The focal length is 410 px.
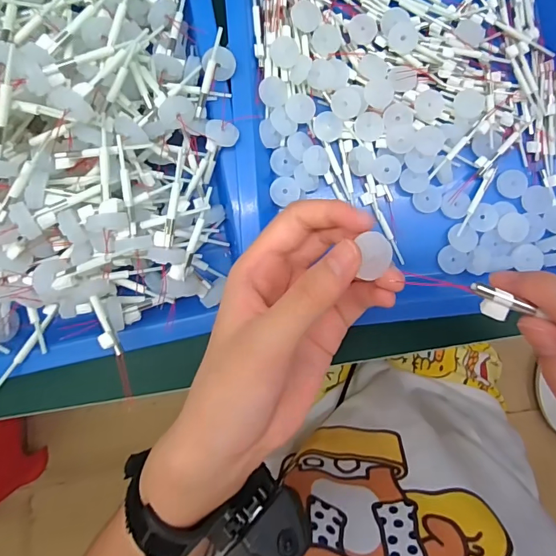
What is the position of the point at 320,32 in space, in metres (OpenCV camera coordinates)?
(0.031, -0.177, 0.266)

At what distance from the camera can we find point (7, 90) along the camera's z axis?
0.697 ft

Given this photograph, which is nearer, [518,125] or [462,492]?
[518,125]

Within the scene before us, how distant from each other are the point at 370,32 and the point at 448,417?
0.38 metres

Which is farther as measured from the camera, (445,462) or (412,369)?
(412,369)

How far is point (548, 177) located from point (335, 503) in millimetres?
291

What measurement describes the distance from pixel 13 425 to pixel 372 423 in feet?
2.91

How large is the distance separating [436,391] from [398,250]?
0.25m

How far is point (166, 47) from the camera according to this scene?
254 millimetres

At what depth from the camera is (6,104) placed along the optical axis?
21.5 centimetres

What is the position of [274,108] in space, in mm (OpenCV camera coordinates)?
(-2, -120, 271)

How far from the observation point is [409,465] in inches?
14.44

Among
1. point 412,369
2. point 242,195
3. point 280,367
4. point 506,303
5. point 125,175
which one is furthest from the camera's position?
point 412,369

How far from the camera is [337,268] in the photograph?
0.551 feet

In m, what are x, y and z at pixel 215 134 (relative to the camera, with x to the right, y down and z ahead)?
(-0.038, -0.092, 0.252)

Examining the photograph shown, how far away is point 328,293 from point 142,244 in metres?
0.13

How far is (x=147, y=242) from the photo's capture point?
0.826 feet

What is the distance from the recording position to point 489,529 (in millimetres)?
296

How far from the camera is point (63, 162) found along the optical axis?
0.25 meters

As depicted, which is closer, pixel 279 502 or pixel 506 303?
pixel 506 303

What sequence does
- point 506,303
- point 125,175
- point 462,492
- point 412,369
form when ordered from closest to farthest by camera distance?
1. point 506,303
2. point 125,175
3. point 462,492
4. point 412,369

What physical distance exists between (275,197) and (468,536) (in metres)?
0.26

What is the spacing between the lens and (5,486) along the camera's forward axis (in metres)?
1.06
